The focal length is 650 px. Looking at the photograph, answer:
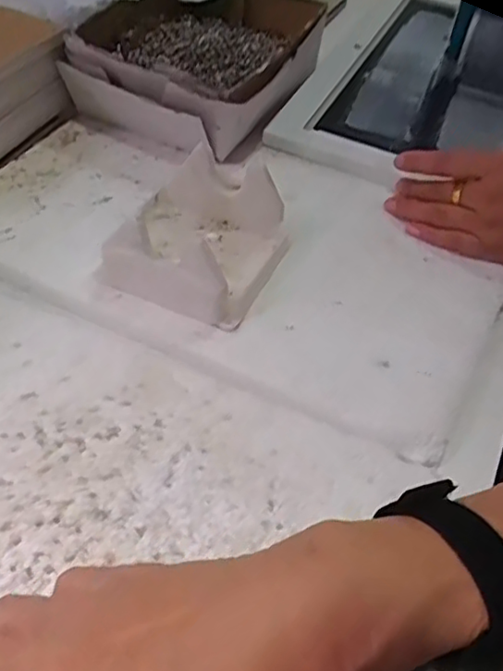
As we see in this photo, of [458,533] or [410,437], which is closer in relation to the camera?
[458,533]

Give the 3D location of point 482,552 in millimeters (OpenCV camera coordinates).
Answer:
(87, 82, 241)

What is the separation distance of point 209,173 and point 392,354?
0.621ft

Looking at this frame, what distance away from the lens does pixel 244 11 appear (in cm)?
69.0

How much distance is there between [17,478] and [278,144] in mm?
376

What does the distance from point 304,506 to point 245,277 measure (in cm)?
18.0

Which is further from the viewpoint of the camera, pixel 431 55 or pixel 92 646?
pixel 431 55

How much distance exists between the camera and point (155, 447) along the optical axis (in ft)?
1.191

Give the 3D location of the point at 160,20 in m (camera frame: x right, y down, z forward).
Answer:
(-0.088, -0.302, 0.633)

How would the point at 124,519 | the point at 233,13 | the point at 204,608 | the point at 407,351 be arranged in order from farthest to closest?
the point at 233,13, the point at 407,351, the point at 124,519, the point at 204,608

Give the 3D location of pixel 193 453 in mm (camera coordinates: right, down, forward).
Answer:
(-33, 67, 362)

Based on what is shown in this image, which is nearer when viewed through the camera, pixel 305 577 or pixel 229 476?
pixel 305 577

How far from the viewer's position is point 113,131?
1.937ft

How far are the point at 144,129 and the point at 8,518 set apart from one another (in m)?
0.382

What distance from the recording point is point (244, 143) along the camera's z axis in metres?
0.568

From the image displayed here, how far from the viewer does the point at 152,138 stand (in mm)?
583

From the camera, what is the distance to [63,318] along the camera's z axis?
42.8 centimetres

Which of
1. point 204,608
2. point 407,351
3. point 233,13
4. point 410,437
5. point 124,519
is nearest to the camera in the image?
point 204,608

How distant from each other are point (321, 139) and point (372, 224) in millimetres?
112

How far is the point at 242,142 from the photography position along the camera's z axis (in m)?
0.565

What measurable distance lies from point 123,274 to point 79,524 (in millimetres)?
175

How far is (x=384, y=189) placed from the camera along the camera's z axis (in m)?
0.552

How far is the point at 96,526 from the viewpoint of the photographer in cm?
32.8
